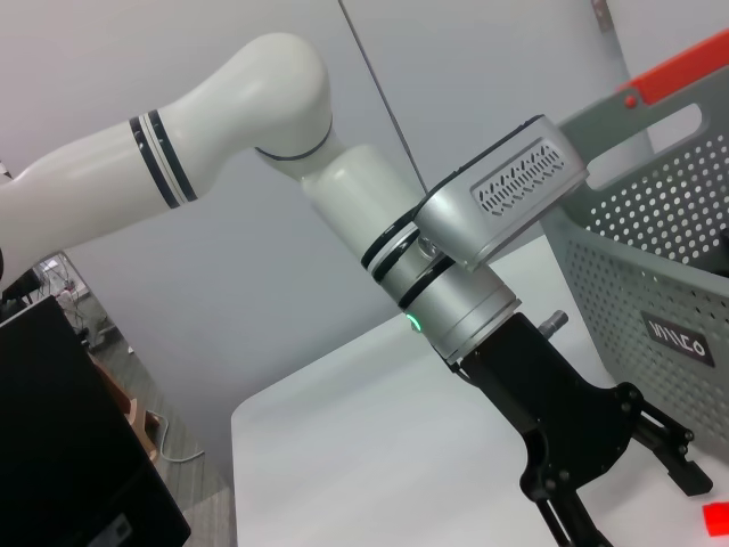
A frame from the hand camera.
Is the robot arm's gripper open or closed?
Open

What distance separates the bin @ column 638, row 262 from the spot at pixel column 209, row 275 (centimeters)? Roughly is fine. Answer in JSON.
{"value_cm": 54}

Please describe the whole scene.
A white and silver robot arm with a black gripper reaches down over a white table. A grey basket with holes and a red-topped handle stands on the right, and a small red object lies at the bottom right corner. Behind are plain pale walls, with a black box-like object and some cables on the floor at the left.

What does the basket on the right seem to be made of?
Perforated plastic

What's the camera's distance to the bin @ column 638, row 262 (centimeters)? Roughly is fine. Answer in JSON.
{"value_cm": 37}

